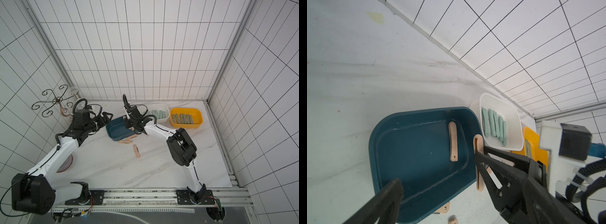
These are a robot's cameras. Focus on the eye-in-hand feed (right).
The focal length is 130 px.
The spot at column 452, row 17 and the spot at column 518, row 74 differ in depth, and the closer of them is the spot at column 452, row 17.
The distance from the camera to the single knife located at column 452, row 143 is 32.8 cm.
In this image, the depth of the spot at column 490, row 72 is roughly 53.5 cm.
The spot at column 495, row 88 has a depth from the camera of 61.2 cm.
The spot at column 347, row 56 sits 24.5 cm from the camera.
